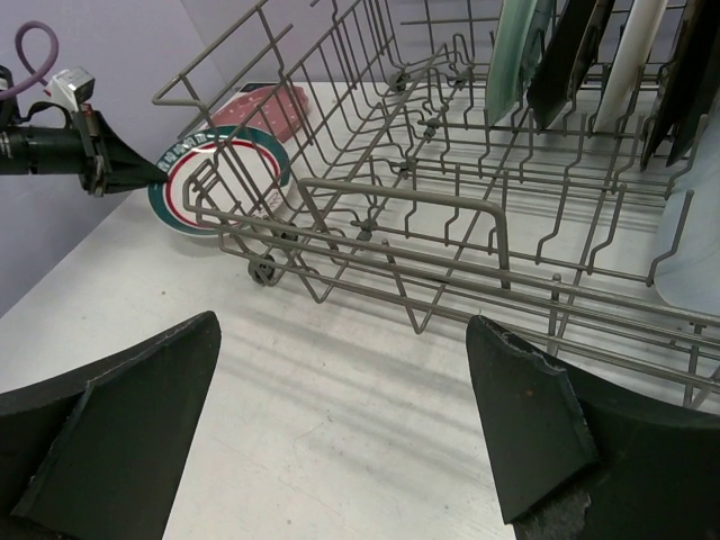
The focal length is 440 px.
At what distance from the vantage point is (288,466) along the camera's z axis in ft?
1.248

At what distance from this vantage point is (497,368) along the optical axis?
11.8 centimetres

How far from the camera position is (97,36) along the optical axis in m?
0.709

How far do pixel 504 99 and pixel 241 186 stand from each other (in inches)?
14.28

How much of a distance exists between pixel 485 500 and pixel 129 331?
0.450m

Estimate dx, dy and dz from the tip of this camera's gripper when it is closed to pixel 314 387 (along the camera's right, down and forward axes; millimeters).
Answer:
(-38, 90, 272)

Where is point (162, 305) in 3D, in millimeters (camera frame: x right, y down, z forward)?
(-251, 37, 557)

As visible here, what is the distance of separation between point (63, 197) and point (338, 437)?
2.068 feet

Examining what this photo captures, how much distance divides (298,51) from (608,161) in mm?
568

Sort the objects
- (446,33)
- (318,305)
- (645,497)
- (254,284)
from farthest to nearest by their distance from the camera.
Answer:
1. (446,33)
2. (254,284)
3. (318,305)
4. (645,497)

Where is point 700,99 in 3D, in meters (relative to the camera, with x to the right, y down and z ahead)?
(0.268, -0.140, 0.344)

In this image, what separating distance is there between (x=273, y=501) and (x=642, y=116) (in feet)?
1.580

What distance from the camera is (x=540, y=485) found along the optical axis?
9.0 centimetres

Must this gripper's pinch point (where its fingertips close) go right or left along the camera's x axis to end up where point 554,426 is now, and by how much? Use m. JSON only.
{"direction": "right", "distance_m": 0.044}

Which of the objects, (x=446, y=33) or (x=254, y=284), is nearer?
(x=254, y=284)

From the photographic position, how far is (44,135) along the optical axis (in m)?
0.516

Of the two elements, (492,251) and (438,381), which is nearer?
(438,381)

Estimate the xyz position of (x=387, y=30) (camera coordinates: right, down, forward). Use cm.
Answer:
(4.2, -37.5, 66.9)

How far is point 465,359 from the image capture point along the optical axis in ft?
1.298

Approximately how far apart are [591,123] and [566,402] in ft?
1.647

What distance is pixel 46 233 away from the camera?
27.67 inches

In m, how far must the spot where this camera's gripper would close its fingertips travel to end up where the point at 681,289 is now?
0.288

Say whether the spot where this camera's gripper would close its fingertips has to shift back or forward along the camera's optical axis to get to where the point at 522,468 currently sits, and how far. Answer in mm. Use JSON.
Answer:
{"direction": "back", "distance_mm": 49}

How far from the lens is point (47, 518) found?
0.071 m

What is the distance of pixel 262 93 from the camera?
2.688 feet

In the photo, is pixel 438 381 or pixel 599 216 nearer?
pixel 438 381

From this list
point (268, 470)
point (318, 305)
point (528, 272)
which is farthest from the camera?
point (318, 305)
